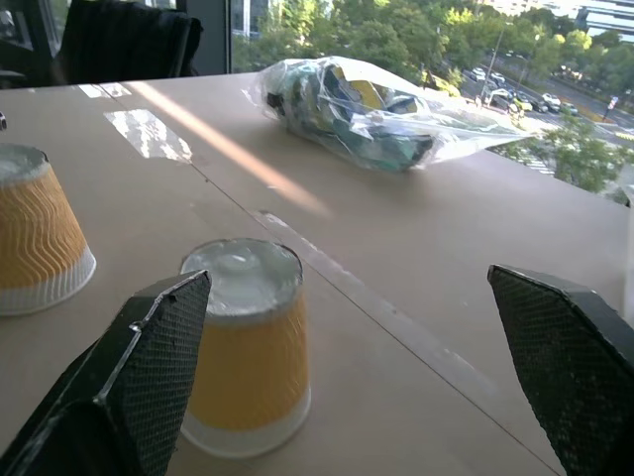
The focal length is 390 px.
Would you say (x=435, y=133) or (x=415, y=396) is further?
(x=435, y=133)

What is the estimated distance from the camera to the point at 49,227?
0.230 metres

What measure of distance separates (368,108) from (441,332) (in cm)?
28.7

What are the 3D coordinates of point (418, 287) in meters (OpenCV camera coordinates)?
(0.081, 0.038, 0.301)

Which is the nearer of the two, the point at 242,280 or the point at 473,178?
the point at 242,280

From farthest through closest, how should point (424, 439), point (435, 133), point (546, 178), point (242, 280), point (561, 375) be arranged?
point (546, 178), point (435, 133), point (424, 439), point (242, 280), point (561, 375)

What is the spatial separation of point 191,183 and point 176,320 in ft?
1.111

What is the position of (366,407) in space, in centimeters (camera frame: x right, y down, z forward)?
(3.0, 9.3, 21.6)

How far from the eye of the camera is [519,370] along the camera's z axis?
0.289 feet

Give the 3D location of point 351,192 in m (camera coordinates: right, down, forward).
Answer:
(0.042, -0.047, 0.418)

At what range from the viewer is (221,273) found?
16.6cm

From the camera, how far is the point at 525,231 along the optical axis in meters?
0.385

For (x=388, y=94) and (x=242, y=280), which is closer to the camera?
(x=242, y=280)

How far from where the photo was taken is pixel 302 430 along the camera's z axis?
20.0 centimetres

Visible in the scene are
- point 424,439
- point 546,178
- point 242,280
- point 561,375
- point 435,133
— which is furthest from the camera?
point 546,178

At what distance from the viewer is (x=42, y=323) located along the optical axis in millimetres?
240

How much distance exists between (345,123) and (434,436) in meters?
0.359

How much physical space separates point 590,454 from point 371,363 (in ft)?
0.590

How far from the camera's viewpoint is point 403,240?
0.352 metres

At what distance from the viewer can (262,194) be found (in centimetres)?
39.3

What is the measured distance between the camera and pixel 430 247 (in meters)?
0.347

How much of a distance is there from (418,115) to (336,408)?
32.7cm

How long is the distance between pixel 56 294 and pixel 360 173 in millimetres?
324
